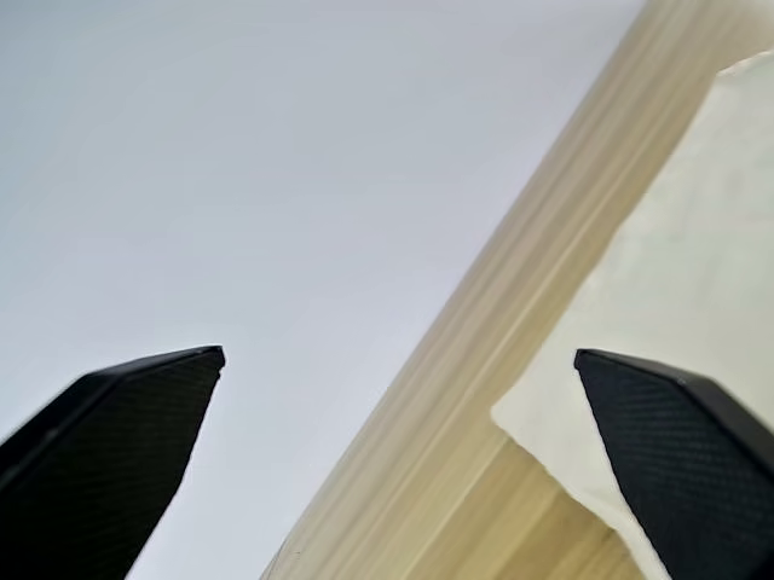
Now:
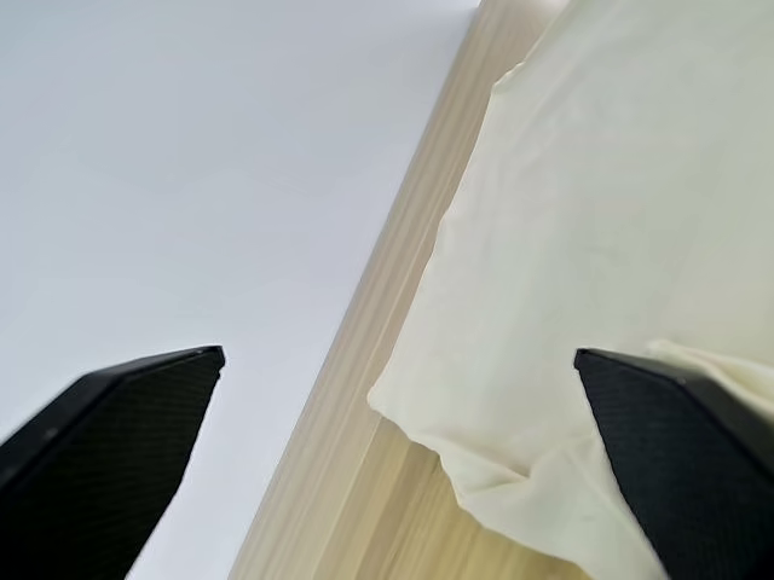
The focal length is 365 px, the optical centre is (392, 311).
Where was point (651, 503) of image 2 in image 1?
on the gripper
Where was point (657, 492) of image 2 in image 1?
on the gripper
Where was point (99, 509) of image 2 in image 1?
on the gripper
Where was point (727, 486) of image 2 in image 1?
on the gripper
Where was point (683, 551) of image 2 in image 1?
on the gripper
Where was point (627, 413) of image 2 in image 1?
on the gripper
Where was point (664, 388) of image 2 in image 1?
on the gripper
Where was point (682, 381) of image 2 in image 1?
on the gripper
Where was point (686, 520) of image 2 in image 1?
on the gripper
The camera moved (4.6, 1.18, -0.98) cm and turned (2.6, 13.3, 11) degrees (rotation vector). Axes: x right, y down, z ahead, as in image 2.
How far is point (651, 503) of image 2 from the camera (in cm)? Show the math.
Same point in image 1: it moves with the camera, so can't triangulate
Depth by eye ~ 6.9 cm
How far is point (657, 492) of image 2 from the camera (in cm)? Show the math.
Same point in image 1: it moves with the camera, so can't triangulate
Depth by eye ~ 6.7 cm
